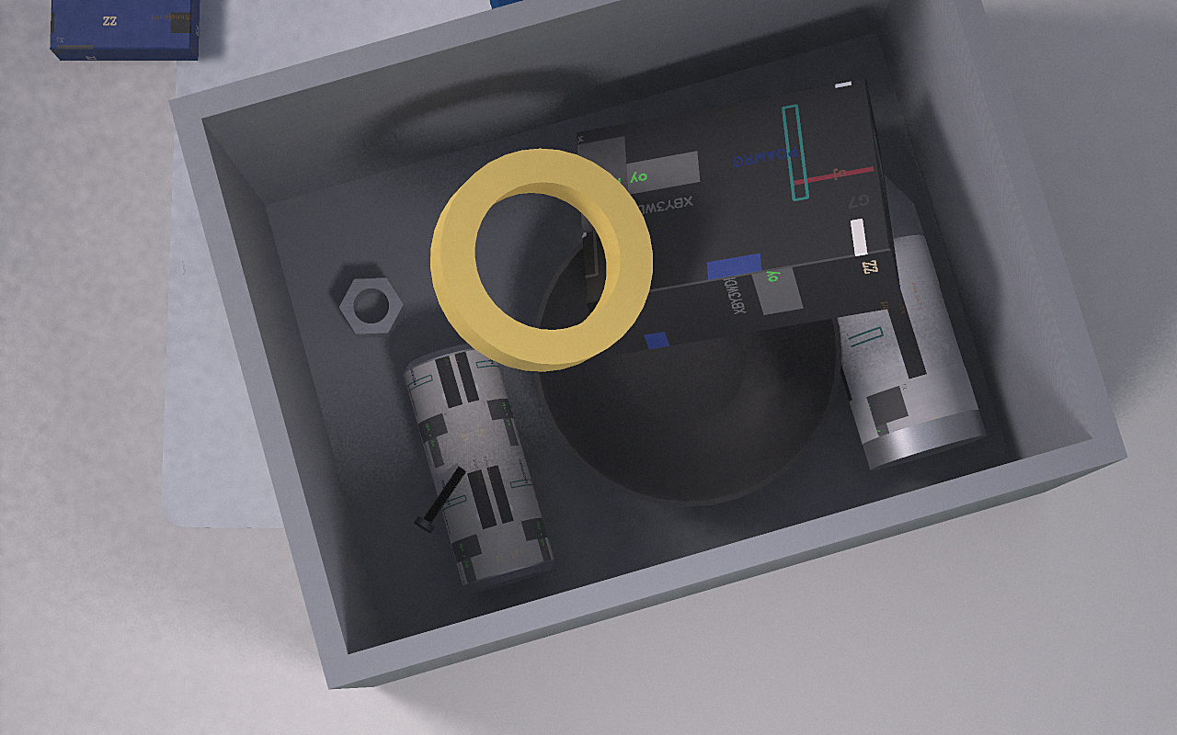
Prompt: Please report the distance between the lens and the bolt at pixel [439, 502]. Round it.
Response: 1.3m

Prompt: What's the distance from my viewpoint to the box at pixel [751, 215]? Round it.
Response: 1.2m

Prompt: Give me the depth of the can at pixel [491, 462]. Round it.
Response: 1.3m

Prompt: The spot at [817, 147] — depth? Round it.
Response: 1.2m

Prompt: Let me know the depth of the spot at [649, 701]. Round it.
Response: 1.3m

